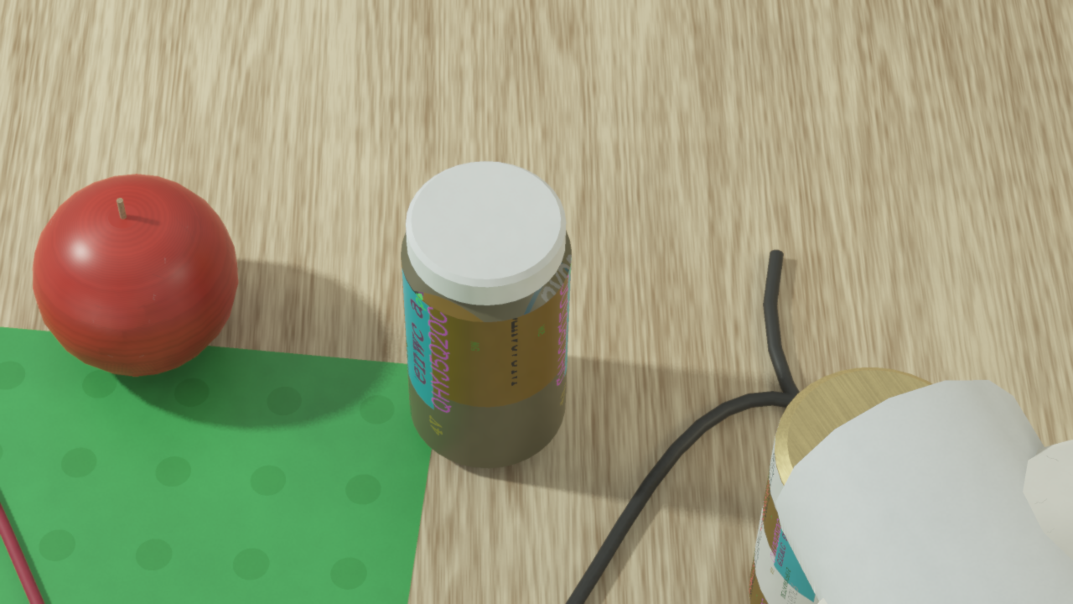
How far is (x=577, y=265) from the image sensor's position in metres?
0.968

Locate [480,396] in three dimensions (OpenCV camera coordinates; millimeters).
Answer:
(-21, 36, 857)

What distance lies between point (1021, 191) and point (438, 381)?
29.8 cm

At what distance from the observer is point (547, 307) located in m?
0.828

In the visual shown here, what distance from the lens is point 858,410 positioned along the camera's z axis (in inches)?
31.21

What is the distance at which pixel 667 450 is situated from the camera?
90.6 centimetres

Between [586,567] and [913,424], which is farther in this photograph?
[586,567]

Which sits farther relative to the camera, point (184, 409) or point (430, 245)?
point (184, 409)

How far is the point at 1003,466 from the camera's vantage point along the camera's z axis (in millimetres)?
536

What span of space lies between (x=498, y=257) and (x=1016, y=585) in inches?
13.03

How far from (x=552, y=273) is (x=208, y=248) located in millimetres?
154

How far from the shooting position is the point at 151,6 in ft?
3.463

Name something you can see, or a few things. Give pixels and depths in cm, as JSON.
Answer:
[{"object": "jar", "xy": [486, 313], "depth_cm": 81.8}]

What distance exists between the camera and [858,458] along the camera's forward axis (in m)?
0.542

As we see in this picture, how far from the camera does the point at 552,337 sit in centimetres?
84.7

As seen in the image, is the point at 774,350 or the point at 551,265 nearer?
the point at 551,265

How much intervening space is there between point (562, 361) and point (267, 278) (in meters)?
0.157

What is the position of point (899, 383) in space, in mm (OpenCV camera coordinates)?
(130, 29, 800)
